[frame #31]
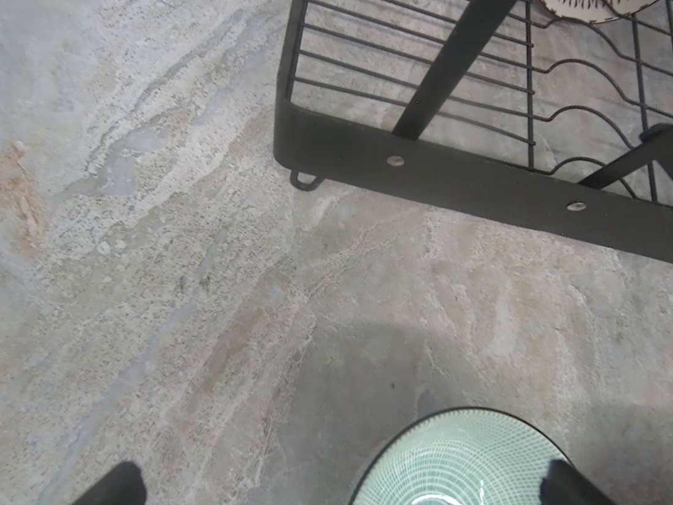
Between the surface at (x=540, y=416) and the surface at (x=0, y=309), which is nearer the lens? the surface at (x=0, y=309)
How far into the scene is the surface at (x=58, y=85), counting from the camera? 22.3 cm
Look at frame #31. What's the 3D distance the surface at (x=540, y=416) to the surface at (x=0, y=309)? 28.1 cm
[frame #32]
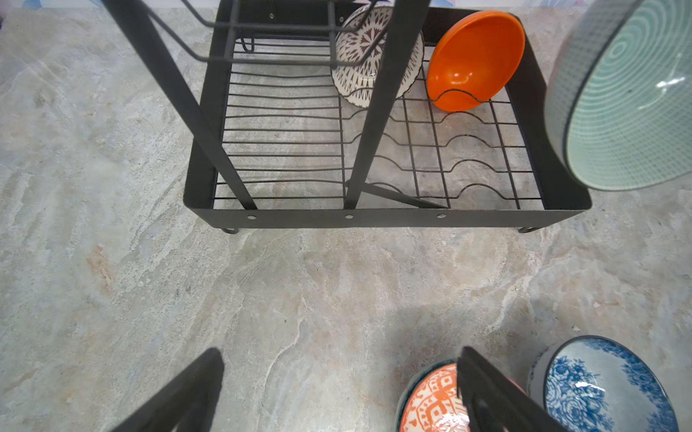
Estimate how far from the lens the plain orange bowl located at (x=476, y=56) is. 31.4 cm
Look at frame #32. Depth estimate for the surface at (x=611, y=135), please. 14.0 cm
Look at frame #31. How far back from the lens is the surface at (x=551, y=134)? 28.3 cm
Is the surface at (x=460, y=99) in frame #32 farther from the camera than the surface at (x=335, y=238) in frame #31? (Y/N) Y
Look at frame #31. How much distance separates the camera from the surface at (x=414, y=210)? 24.9 cm
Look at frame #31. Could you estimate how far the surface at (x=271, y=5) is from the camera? 26.4 cm
